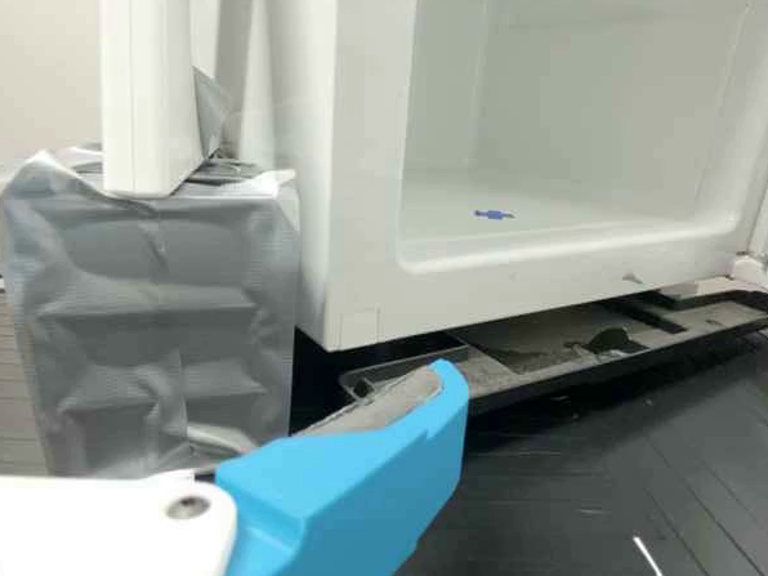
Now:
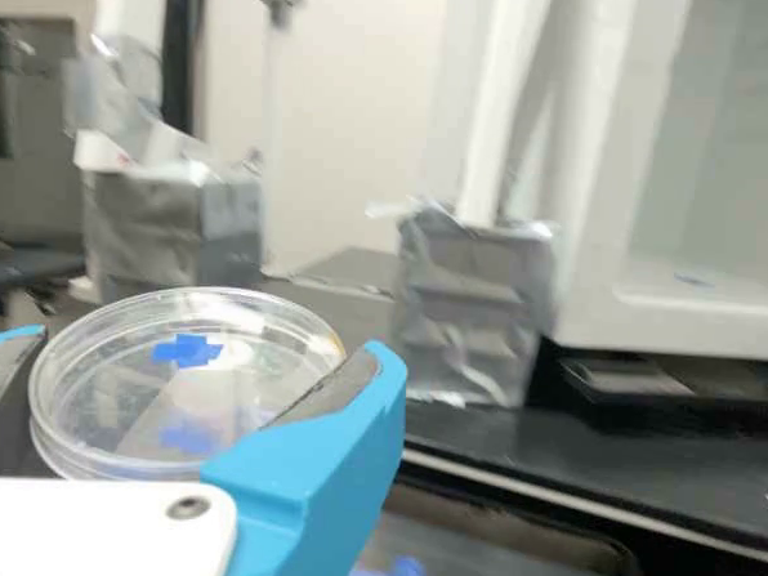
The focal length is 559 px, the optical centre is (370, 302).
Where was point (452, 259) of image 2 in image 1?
[116, 257]
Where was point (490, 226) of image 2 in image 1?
[168, 190]
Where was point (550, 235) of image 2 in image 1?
[277, 191]
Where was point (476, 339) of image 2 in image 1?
[195, 379]
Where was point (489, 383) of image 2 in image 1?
[234, 439]
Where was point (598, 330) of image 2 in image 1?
[384, 318]
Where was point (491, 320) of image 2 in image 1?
[214, 344]
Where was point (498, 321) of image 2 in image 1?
[226, 344]
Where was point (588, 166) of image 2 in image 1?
[320, 69]
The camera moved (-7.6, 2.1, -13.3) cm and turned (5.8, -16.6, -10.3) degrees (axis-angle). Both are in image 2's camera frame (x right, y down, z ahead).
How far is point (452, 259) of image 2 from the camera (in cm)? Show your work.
Same point in image 1: (116, 257)
Lens distortion: small
Without the rotation = (116, 257) rotated by (-5.8, 16.6, 10.3) degrees = (299, 288)
Disparity in x = 299 - 452 = -153 px
Pixels from centre = 299 - 370 = -71 px
Depth = (focal length * move right - pixels from centre * move ahead) / disparity = (559 * (-7.6) - (-71) * (-13.3)) / (-153) = (-4248.4 - 944.3) / (-153) = -5192.7 / (-153) = 33.9 cm
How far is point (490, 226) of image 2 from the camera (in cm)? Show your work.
Same point in image 1: (168, 190)
Lens distortion: small
Without the rotation = (168, 190) rotated by (-5.8, 16.6, 10.3) degrees = (356, 235)
Disparity in x = 356 - 490 = -134 px
Pixels from centre = 356 - 370 = -14 px
Depth = (focal length * move right - pixels from centre * move ahead) / disparity = (559 * (-7.6) - (-14) * (-13.3)) / (-134) = (-4248.4 - 186.2) / (-134) = -4434.6 / (-134) = 33.1 cm
